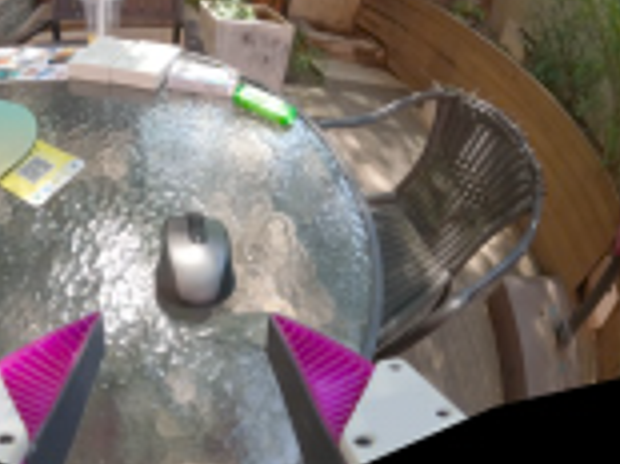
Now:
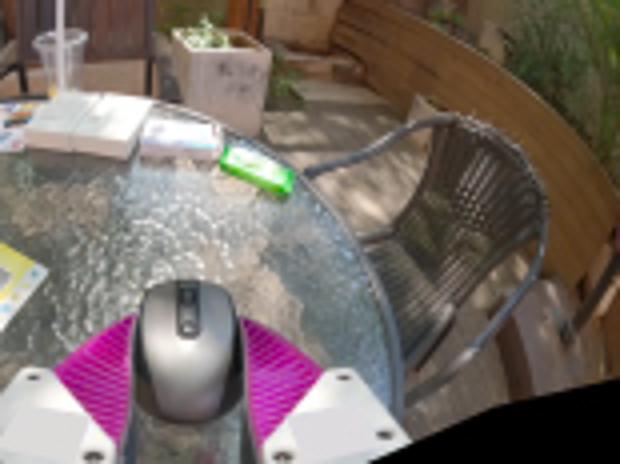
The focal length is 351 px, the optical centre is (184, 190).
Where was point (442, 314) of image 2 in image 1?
[437, 278]
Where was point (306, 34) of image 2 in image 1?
[331, 14]
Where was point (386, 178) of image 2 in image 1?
[398, 157]
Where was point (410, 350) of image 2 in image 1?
[403, 304]
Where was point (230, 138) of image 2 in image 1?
[244, 80]
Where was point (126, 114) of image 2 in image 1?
[157, 56]
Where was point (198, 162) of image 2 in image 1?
[215, 96]
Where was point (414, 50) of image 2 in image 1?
[434, 38]
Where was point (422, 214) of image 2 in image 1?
[424, 181]
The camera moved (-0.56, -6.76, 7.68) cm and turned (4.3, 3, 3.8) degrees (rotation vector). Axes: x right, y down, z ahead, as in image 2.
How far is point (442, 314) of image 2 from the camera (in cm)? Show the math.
Same point in image 1: (437, 278)
Lens distortion: too large to triangulate
Depth ~ 65.5 cm
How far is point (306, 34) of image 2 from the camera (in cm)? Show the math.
Same point in image 1: (331, 14)
Lens distortion: too large to triangulate
Depth ~ 318.3 cm
